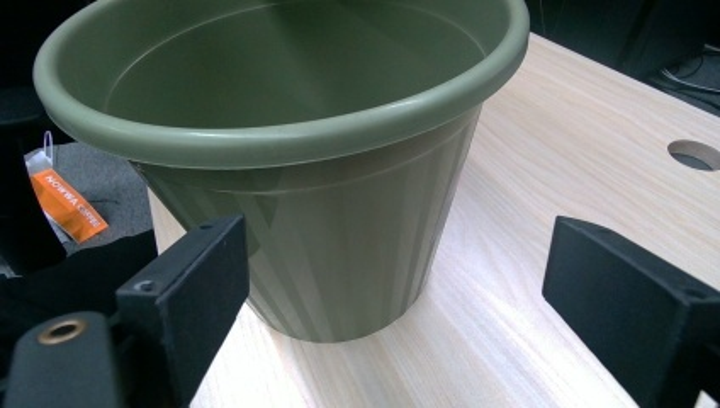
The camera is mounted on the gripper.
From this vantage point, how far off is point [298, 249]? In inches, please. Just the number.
6.7
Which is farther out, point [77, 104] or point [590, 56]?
point [590, 56]
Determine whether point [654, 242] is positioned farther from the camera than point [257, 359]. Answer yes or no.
yes
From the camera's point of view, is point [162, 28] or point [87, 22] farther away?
point [162, 28]
